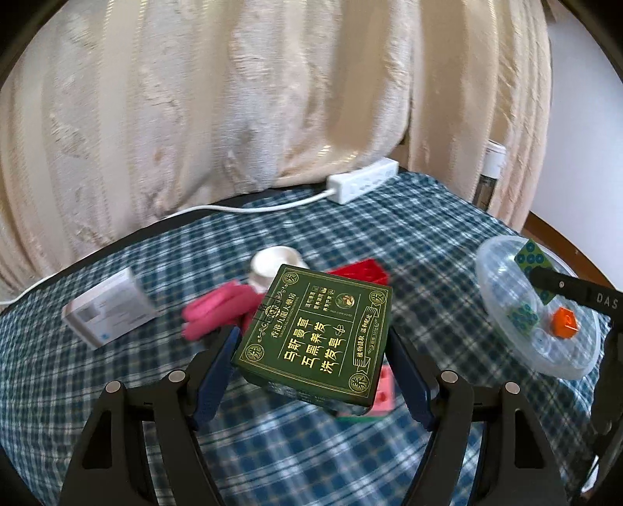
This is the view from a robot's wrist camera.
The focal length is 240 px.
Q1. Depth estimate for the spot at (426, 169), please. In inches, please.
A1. ~21.4 inches

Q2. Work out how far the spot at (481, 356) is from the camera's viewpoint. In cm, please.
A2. ~17.1 centimeters

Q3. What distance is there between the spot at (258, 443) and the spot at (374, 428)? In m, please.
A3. ~0.084 meters

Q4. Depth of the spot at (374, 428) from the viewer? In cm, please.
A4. ~13.9 centimeters

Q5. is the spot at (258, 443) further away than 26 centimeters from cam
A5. No

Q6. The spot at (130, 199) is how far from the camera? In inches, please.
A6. ~12.0 inches

